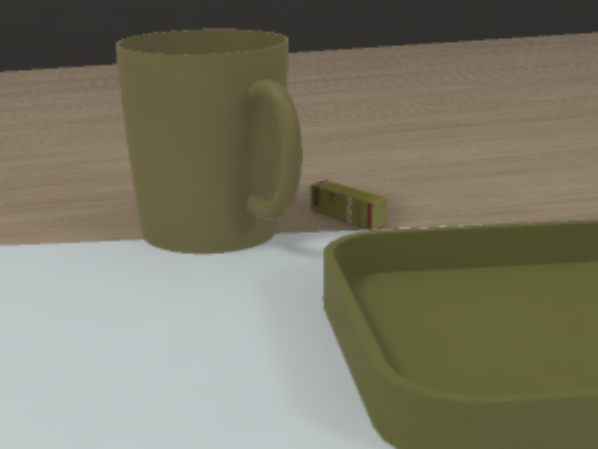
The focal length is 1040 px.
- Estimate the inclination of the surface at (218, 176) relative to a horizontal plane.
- 85°
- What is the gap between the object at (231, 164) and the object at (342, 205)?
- 2.8 cm
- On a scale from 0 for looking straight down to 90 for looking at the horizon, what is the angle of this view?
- 72°
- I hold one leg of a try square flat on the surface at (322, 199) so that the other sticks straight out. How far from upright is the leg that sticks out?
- 89°
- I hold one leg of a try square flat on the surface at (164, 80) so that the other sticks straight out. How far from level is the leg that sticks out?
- 2°
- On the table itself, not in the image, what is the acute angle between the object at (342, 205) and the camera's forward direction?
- 42°
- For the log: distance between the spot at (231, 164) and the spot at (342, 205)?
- 9.1 cm
